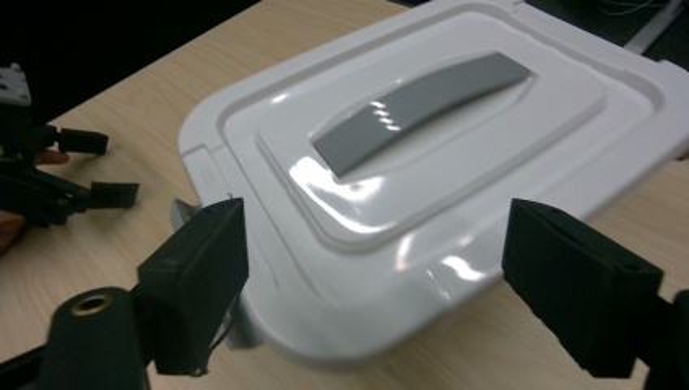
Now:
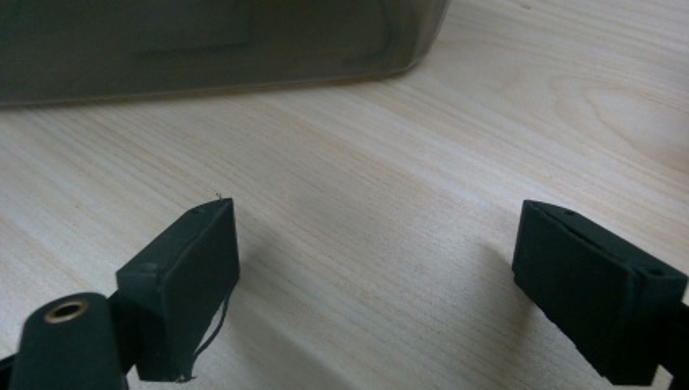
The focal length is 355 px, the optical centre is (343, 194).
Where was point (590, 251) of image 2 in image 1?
on the gripper
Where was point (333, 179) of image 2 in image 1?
out of view
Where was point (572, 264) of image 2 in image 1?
on the gripper
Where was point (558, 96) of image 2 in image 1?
out of view
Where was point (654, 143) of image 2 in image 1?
out of view
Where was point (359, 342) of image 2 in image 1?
out of view
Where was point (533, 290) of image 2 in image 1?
on the gripper
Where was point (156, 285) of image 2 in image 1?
on the gripper
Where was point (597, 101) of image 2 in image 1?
out of view
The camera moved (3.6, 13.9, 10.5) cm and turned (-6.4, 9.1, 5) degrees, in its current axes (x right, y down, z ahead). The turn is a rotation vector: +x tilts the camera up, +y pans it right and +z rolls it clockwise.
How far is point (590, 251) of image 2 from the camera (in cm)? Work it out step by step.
Same point in image 1: it moves with the camera, so can't triangulate
Depth ~ 6.6 cm
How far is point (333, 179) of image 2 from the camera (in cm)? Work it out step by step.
Same point in image 1: out of view, so can't triangulate
Depth ~ 11.8 cm
